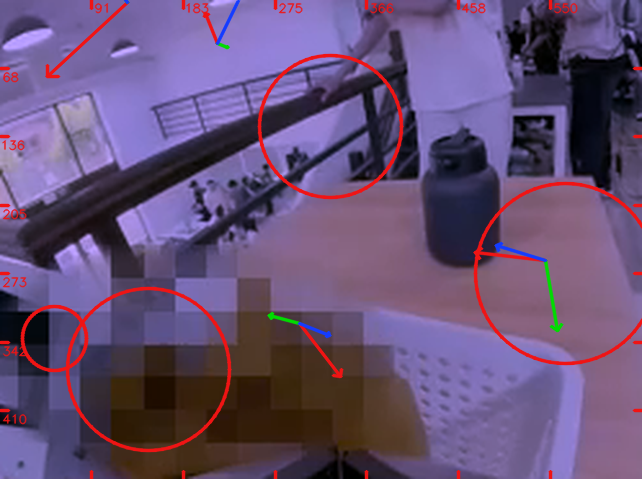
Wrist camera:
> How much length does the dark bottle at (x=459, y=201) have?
22.8 cm
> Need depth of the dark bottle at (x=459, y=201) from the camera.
59.9 cm
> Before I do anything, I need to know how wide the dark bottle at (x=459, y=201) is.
12.2 cm
